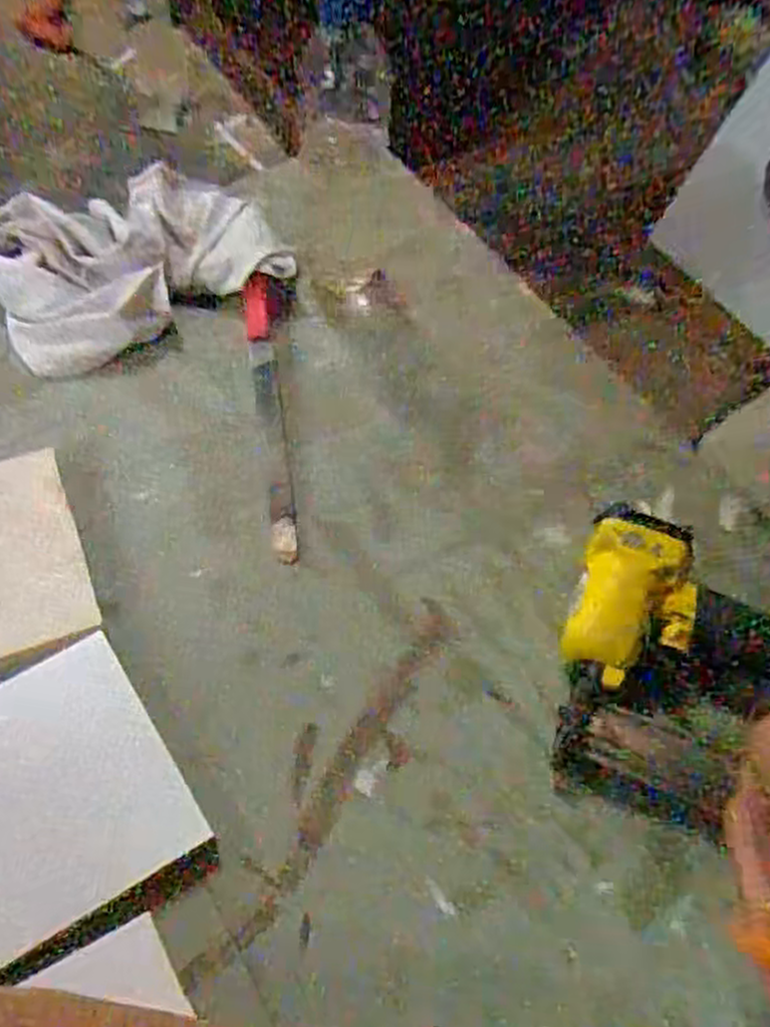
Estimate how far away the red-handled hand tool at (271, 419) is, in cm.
62.9
